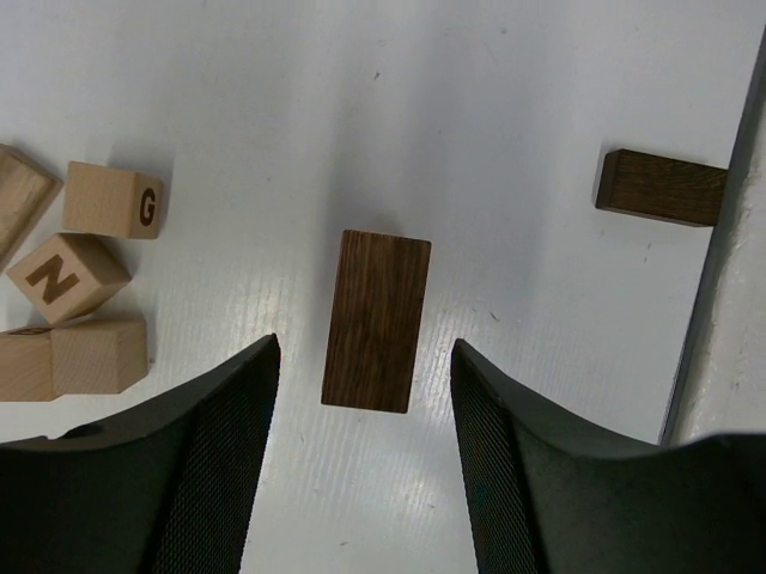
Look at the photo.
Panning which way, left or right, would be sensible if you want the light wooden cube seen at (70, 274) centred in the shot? left
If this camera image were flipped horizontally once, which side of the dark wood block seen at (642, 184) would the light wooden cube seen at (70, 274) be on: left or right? right
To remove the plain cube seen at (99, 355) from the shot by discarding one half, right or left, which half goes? left
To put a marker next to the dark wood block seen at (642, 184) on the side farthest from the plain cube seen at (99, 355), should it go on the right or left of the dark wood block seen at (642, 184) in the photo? right
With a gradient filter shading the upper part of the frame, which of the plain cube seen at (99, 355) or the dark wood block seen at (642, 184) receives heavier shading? the dark wood block
